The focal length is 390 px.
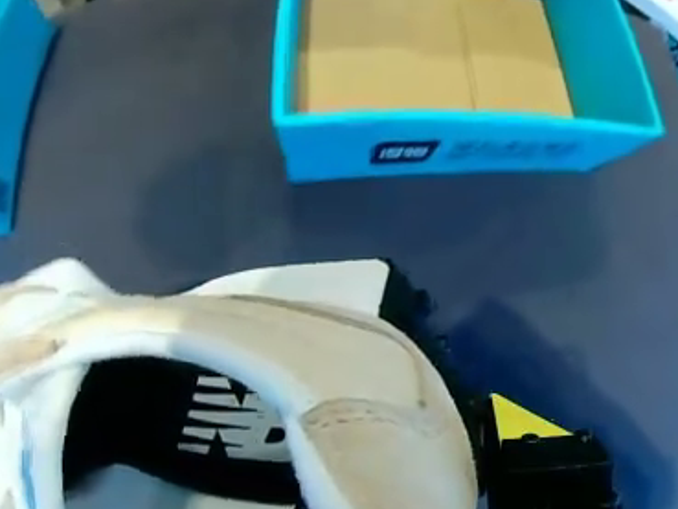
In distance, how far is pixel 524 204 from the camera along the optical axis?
40.5 centimetres

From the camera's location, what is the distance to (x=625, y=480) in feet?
1.20

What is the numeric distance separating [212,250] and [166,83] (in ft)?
0.70

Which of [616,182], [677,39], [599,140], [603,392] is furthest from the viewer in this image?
[677,39]

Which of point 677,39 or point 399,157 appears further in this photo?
point 677,39

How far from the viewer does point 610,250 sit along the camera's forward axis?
0.40 m

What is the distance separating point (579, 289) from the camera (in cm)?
39.6

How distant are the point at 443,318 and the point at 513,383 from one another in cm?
11.2

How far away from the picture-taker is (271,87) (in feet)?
1.34

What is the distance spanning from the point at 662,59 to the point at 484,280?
0.57 metres

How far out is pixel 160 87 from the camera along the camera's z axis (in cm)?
40.6

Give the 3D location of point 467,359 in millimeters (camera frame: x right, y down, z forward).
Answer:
(133, 113, 384)

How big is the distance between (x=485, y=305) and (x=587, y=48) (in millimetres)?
357

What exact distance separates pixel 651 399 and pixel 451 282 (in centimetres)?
35.4

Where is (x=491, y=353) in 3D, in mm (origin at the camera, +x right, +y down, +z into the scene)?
(160, 109, 384)

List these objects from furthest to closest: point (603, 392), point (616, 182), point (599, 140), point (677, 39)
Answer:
point (677, 39) > point (616, 182) > point (603, 392) > point (599, 140)

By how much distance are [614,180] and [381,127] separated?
0.36 metres

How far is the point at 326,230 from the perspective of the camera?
39.4 cm

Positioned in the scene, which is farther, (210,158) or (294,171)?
(210,158)

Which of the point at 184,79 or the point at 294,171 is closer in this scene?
the point at 294,171

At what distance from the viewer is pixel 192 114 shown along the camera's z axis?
1.322 feet

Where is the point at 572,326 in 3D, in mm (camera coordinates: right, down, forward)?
(271, 88, 391)

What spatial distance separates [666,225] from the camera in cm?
41.2
